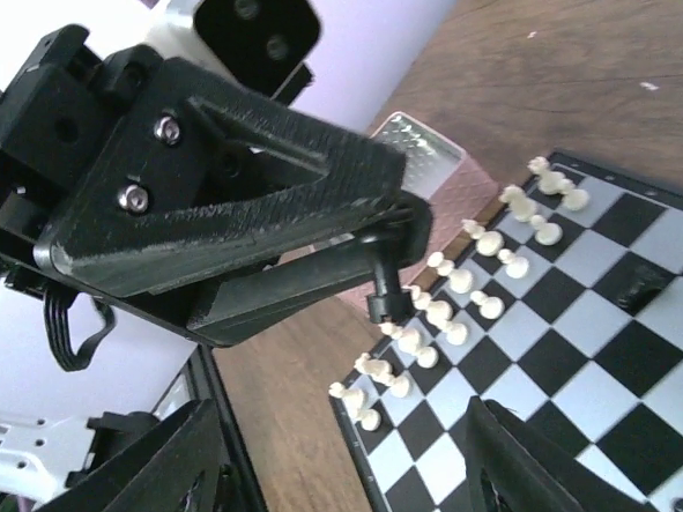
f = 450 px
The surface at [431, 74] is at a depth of 60.7 cm.
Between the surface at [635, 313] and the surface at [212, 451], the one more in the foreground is the surface at [212, 451].
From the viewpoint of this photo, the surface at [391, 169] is 9.4 cm away.
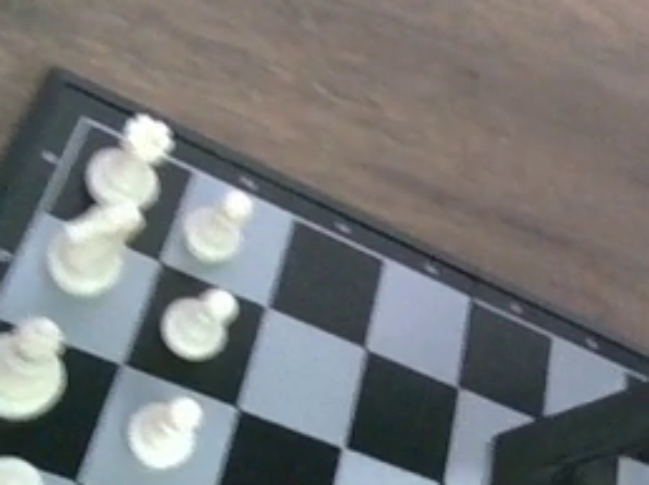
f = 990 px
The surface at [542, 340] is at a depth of 32.1 cm.
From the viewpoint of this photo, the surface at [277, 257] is 29.2 cm away.
